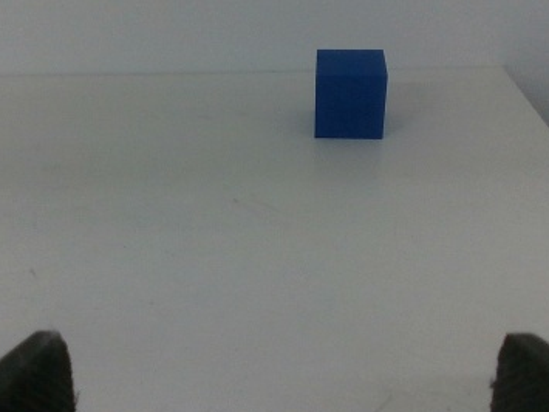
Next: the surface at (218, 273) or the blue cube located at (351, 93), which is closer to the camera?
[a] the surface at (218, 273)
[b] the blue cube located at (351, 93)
[a]
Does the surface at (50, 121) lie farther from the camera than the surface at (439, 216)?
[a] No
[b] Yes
[b]
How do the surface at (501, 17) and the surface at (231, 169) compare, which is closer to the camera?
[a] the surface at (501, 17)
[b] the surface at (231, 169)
[b]
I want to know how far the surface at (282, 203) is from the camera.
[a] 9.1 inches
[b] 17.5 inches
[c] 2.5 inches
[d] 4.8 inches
[b]
